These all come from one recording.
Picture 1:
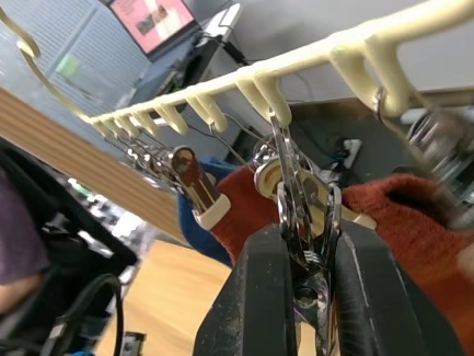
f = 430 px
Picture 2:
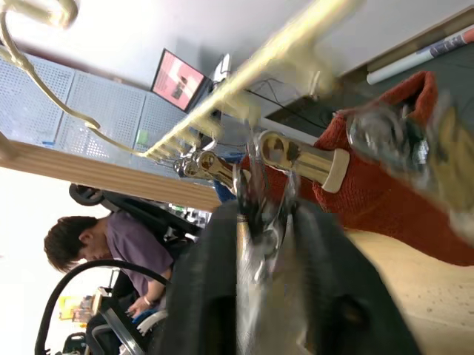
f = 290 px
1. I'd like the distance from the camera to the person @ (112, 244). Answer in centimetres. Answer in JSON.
{"estimate_cm": 123.4}
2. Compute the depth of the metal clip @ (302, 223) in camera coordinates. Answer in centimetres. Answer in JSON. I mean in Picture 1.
{"estimate_cm": 9.4}
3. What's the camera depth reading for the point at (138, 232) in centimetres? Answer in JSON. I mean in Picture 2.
{"estimate_cm": 120.2}
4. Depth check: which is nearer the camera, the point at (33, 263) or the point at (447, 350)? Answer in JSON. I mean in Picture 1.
{"estimate": "point at (447, 350)"}
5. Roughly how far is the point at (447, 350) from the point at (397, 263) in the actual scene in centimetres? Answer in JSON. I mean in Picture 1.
{"estimate_cm": 1.7}
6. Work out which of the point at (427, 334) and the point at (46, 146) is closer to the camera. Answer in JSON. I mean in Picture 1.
{"estimate": "point at (427, 334)"}
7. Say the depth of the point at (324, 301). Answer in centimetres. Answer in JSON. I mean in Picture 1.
{"estimate_cm": 9.2}
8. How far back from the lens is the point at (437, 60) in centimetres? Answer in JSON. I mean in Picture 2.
{"estimate_cm": 100.2}
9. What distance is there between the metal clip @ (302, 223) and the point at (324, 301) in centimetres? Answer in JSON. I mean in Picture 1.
{"estimate_cm": 1.8}
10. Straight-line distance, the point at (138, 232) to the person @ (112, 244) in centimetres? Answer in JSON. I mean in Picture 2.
{"estimate_cm": 14.3}
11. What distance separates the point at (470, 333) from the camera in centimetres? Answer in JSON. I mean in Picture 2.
{"estimate_cm": 24.6}
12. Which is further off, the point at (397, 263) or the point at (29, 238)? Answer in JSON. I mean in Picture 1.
{"estimate": "point at (29, 238)"}
